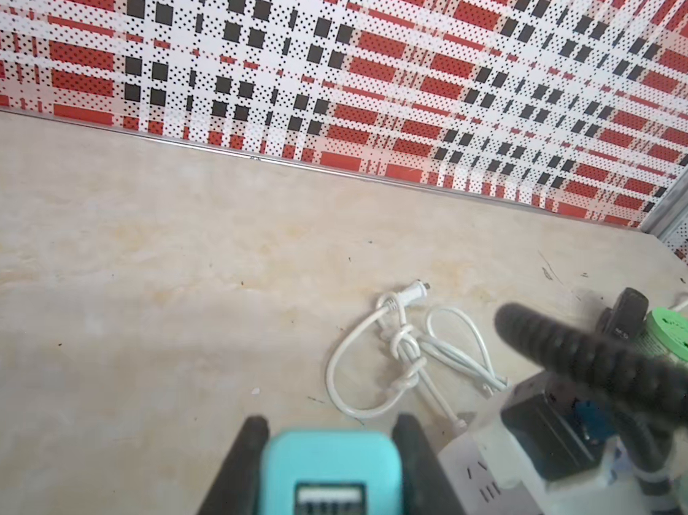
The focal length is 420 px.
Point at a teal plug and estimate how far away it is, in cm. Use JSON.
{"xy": [330, 493], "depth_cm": 7.2}
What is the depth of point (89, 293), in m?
0.333
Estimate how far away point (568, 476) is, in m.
0.168
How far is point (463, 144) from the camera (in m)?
0.697
